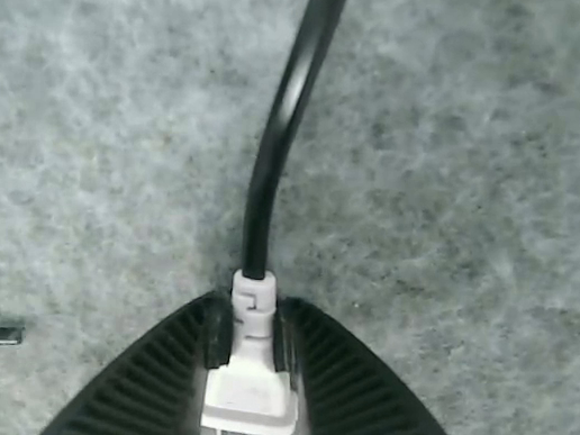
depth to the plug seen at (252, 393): 11.9 centimetres
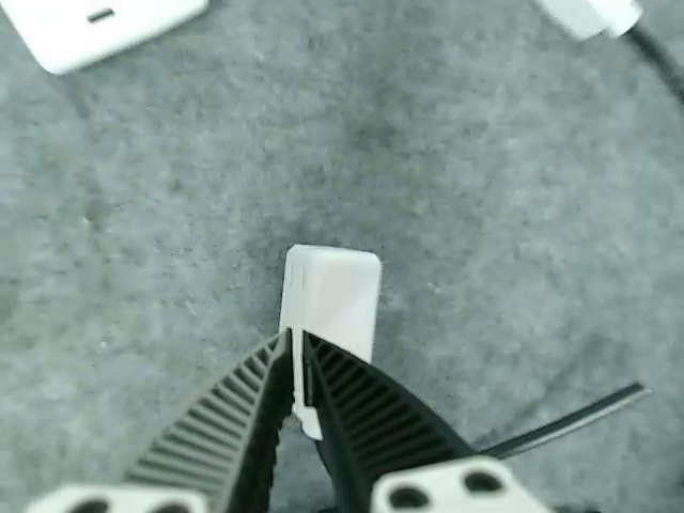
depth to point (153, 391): 14.9 centimetres
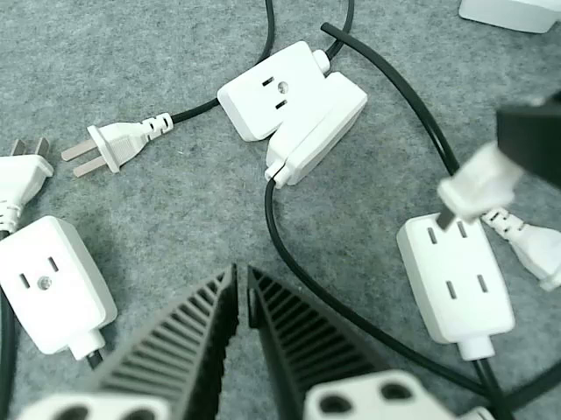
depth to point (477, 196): 12.1 centimetres
